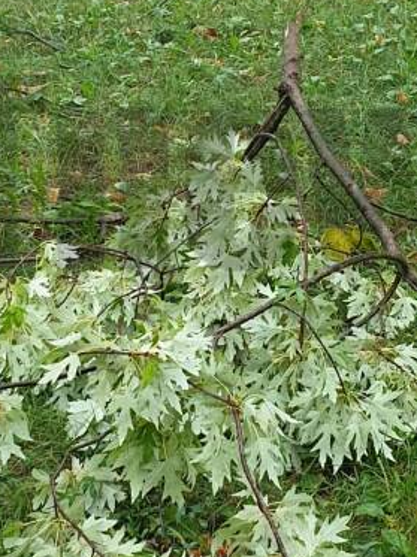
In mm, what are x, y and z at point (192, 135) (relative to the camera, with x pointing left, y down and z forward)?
(61, -532, 4116)

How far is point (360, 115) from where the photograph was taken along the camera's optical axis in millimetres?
4056

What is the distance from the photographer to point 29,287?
2452 millimetres

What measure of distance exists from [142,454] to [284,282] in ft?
1.79

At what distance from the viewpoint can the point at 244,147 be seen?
98.7 inches

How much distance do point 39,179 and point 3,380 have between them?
1.10 m

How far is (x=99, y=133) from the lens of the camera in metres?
4.11

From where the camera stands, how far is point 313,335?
2336mm

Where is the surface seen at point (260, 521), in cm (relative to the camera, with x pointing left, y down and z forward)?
(-9, 40, 190)

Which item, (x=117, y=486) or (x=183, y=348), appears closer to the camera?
(x=183, y=348)

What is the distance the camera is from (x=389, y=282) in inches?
110

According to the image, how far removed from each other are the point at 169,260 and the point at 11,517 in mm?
732

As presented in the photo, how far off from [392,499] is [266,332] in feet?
1.43

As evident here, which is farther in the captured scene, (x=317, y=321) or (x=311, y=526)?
(x=317, y=321)

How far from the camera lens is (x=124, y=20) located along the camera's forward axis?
5297 mm

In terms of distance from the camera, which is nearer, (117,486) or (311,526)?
(311,526)

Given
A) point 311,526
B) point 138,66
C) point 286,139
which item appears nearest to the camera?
point 311,526

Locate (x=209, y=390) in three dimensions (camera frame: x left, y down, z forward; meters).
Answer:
(0.00, 0.20, 2.04)

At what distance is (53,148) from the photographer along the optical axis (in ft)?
13.0

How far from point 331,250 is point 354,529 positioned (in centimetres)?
78

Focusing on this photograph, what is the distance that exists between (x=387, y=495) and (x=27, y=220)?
3.41 ft

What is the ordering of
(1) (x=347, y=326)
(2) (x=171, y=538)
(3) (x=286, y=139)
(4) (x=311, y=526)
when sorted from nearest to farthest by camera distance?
(4) (x=311, y=526) < (2) (x=171, y=538) < (1) (x=347, y=326) < (3) (x=286, y=139)

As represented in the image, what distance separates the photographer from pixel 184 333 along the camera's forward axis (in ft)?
6.44
